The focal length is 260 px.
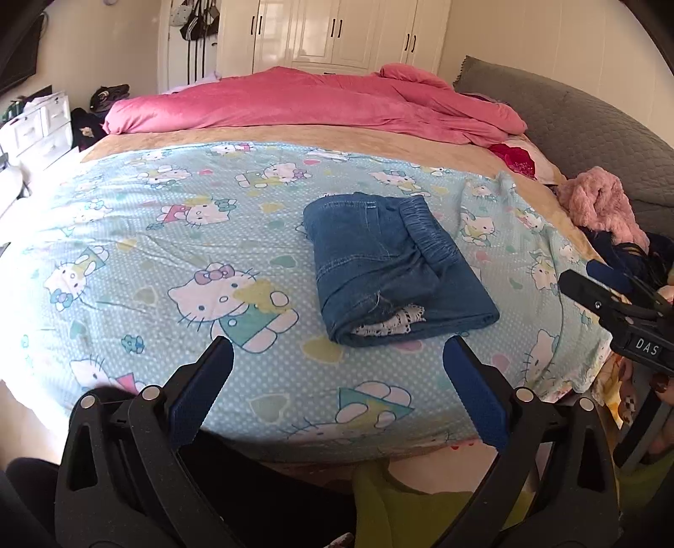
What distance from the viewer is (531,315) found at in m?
0.264

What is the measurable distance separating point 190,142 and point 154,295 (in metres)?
0.533

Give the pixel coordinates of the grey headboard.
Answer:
(590, 122)

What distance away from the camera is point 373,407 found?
0.198m

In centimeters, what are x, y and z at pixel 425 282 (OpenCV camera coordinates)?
(7.9, 1.2, 22.1)

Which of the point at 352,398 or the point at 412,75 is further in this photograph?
the point at 412,75

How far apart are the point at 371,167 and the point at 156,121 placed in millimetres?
741

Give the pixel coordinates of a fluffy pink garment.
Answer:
(598, 202)

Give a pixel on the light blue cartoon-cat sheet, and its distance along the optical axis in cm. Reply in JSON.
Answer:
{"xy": [169, 236], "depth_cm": 28.9}

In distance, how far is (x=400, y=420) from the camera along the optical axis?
0.202 m

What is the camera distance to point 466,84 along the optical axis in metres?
1.474

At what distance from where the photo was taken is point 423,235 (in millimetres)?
254

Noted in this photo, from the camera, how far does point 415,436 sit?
0.244m

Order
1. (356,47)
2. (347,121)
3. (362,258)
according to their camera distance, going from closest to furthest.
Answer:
(362,258) → (347,121) → (356,47)

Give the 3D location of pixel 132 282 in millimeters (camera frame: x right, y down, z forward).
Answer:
(-228, 15, 224)

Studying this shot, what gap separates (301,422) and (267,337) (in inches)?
3.13

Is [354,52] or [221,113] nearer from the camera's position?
[221,113]

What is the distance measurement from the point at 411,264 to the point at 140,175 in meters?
0.539

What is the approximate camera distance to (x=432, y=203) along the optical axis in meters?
0.443

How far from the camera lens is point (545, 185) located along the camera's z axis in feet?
2.681

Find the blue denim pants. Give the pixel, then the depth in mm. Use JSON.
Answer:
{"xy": [392, 266], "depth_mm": 226}

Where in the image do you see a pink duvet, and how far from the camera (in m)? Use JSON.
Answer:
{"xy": [303, 101], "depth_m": 0.715}
